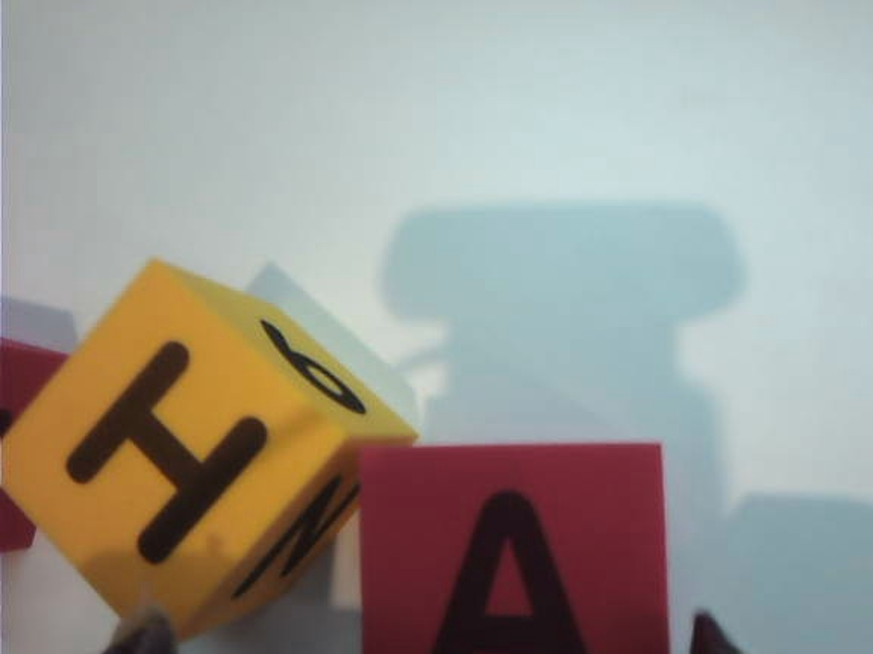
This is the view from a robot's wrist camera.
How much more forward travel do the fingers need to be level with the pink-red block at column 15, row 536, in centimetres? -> The pink-red block at column 15, row 536: 6.1 centimetres.
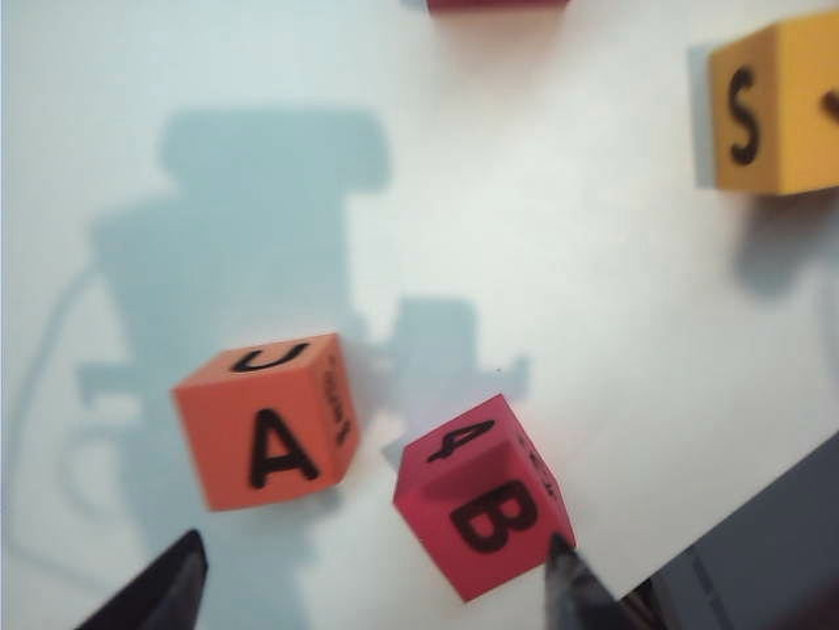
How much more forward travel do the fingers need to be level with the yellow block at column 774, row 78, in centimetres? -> The yellow block at column 774, row 78: 12.6 centimetres.
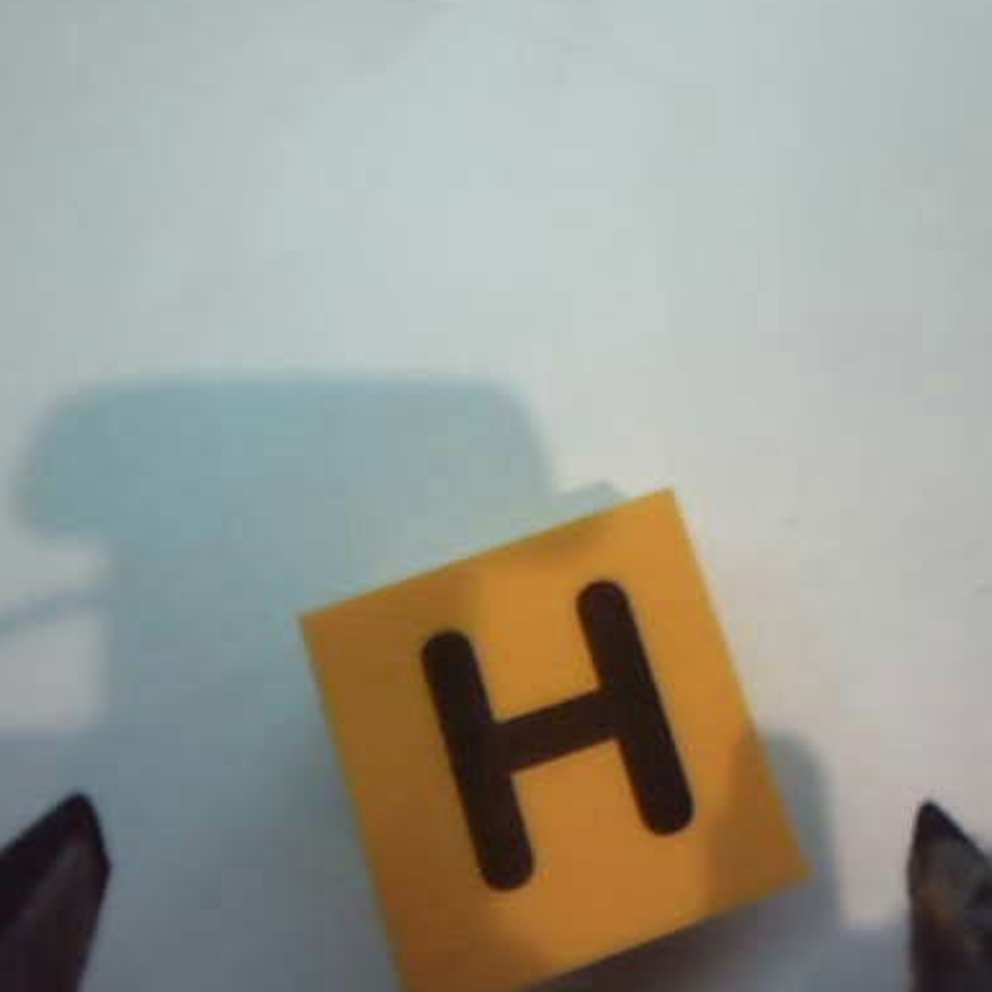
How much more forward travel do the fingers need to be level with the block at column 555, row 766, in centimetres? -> The block at column 555, row 766: 3.7 centimetres.
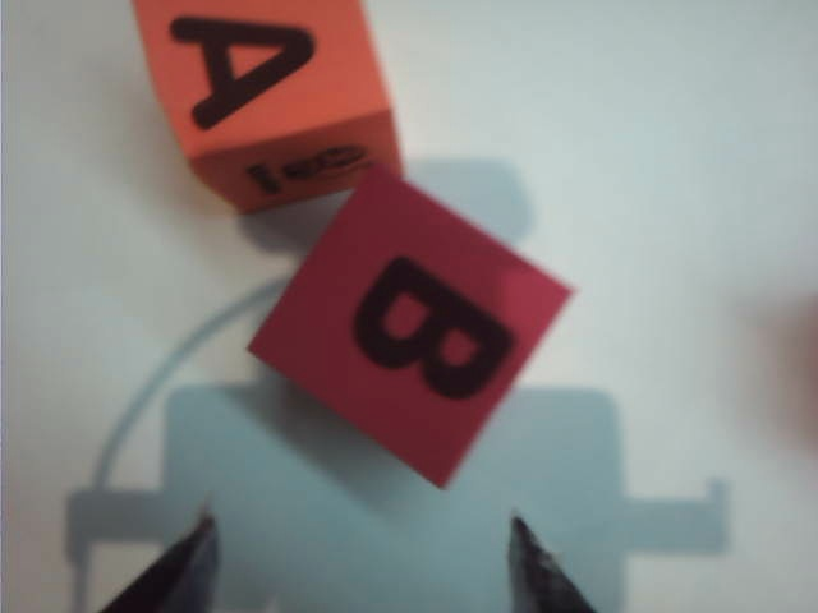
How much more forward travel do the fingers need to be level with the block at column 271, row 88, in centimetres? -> The block at column 271, row 88: 7.0 centimetres.
